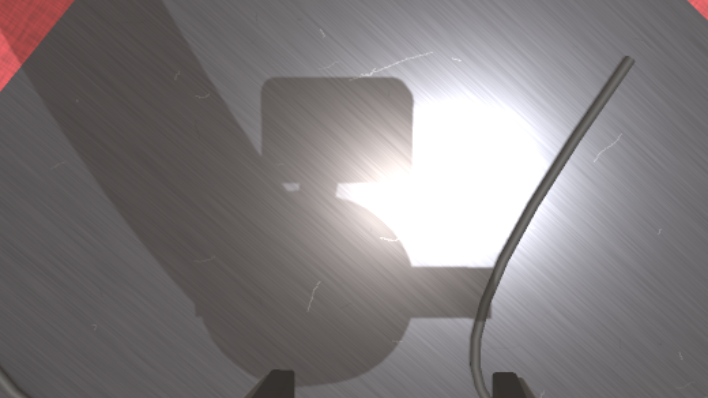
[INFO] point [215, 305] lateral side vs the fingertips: left
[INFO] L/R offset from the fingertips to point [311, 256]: 4.3 cm left
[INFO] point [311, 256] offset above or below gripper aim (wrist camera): 1.7 cm up
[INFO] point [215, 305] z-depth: 26.0 cm
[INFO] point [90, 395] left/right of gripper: left
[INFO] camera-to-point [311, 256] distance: 25.8 cm
